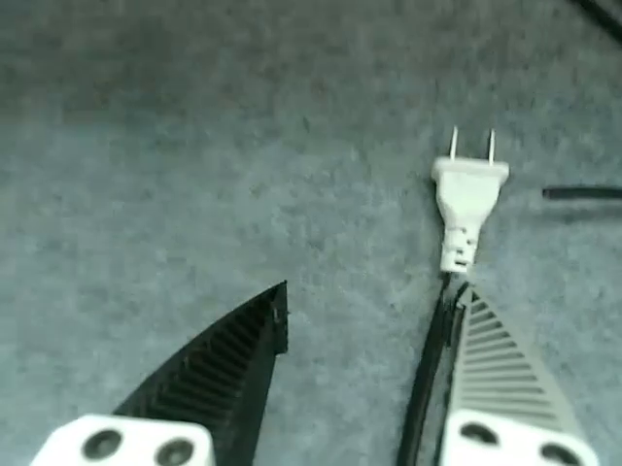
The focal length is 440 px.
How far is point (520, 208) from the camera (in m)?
0.151
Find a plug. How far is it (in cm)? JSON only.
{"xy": [469, 200], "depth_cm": 14.7}
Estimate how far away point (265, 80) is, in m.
0.182
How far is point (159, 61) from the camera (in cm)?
19.3
